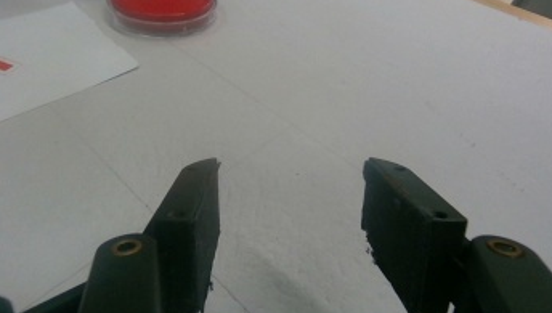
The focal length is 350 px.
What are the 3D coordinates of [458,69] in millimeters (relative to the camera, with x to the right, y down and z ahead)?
(136, -65, 268)

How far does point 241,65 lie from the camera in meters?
0.235

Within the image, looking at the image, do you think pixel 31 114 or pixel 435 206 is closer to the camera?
pixel 435 206

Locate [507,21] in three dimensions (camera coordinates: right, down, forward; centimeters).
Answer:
(21.9, -12.7, 34.1)

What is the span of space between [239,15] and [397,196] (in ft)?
0.799

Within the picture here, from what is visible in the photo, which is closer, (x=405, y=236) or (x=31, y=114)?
(x=405, y=236)

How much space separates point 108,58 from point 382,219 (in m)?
0.204

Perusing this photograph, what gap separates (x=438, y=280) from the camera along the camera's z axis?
0.235 feet

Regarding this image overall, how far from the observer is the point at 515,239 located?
0.545ft

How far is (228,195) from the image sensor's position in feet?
0.527

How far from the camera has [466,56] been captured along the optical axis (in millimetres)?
284

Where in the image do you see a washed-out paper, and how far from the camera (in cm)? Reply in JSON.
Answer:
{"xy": [10, 87], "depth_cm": 19.0}

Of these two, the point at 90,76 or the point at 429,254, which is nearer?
the point at 429,254

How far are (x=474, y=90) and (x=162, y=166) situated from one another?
21.8 cm

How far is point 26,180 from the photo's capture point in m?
0.150

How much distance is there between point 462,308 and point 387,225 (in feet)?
0.079

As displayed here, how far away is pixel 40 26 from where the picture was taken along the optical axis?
0.236 meters

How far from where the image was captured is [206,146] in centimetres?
17.9
